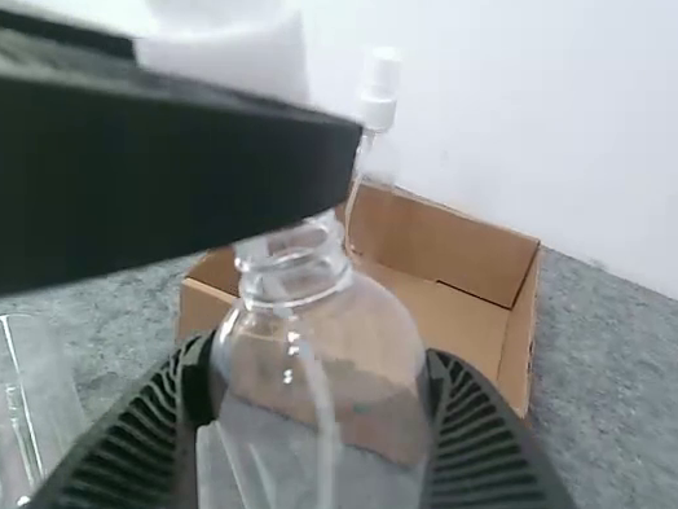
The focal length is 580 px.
- the thin tube @ <325, 456> camera range: 4.3 inches
- closer to camera (the spot at pixel <421, 117> vs the uncapped bottle @ <10, 404>): the uncapped bottle @ <10, 404>
- true distance the thin tube @ <325, 456> to the uncapped bottle @ <10, 404>: 7.7 inches
- farther one between the spot at pixel <65, 426> and the spot at pixel <207, 408>: the spot at pixel <65, 426>
- the spot at pixel <400, 211> compared to the spot at pixel <476, 78>, nearer: the spot at pixel <400, 211>
